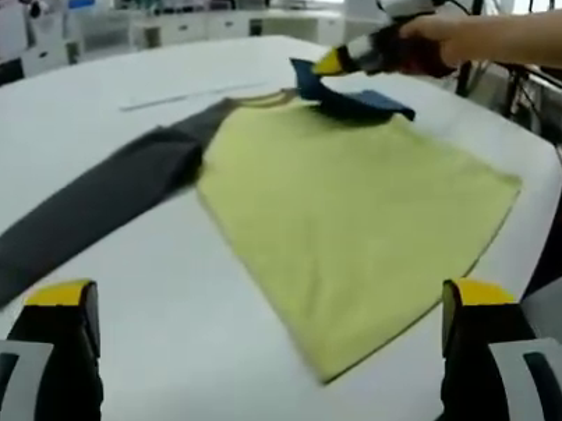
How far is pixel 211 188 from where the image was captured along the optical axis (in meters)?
0.300

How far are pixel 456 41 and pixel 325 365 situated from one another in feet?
1.088

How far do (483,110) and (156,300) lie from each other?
0.739m

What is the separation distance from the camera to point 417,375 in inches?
6.08

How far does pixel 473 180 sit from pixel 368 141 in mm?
158

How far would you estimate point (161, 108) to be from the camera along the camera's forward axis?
0.462 m

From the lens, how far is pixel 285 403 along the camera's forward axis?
0.146 metres

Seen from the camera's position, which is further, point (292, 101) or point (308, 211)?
point (292, 101)

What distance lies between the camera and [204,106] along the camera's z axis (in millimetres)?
471

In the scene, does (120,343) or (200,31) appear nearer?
(120,343)

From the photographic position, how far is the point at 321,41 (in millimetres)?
2714

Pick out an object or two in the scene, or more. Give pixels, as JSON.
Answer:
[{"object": "blue sleeve", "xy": [347, 95]}]

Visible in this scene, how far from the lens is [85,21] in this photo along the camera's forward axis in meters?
1.485

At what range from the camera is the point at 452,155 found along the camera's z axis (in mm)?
377

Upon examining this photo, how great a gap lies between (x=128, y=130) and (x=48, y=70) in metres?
2.116

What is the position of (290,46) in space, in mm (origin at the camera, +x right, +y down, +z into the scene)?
(39, -569, 924)

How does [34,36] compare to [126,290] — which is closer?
[126,290]

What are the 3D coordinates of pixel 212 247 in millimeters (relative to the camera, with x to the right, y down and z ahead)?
(-56, 32, 243)
